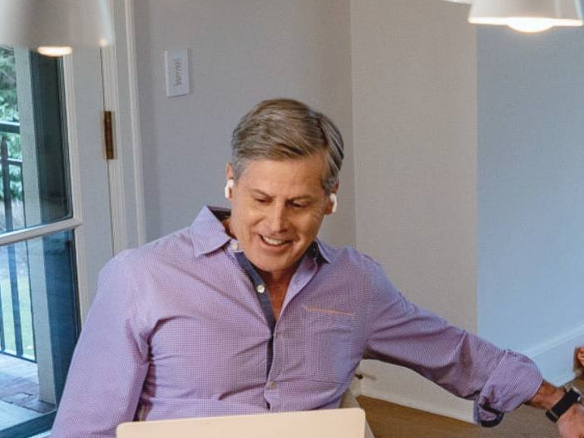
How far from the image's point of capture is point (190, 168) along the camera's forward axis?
12.6 ft

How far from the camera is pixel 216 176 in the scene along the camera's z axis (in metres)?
3.93

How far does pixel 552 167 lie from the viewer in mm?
4336

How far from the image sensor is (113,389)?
7.48 feet

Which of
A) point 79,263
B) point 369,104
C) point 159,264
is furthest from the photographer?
point 369,104

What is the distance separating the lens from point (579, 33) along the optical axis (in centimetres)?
433

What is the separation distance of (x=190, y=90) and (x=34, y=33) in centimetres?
260

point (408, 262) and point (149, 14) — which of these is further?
point (408, 262)

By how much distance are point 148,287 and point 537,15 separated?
111cm

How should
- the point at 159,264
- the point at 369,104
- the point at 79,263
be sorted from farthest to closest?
the point at 369,104 > the point at 79,263 > the point at 159,264

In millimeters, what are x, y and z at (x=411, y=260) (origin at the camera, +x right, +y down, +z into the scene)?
(353, 122, 4263)

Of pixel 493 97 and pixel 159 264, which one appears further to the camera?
pixel 493 97

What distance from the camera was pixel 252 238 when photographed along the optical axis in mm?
2322

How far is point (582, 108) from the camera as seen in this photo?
14.5 feet

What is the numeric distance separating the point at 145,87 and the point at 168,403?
59.0 inches

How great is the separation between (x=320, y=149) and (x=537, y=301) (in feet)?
7.35

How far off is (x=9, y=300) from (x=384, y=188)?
1267mm

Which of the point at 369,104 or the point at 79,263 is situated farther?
the point at 369,104

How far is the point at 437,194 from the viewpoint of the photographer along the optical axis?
4.14m

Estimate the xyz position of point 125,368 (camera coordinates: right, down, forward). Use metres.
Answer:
(-0.26, 0.23, 2.29)

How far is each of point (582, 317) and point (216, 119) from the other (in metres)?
1.48

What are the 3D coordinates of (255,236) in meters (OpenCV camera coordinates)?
(-0.06, 0.03, 2.32)

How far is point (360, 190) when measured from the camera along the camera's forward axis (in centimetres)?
433
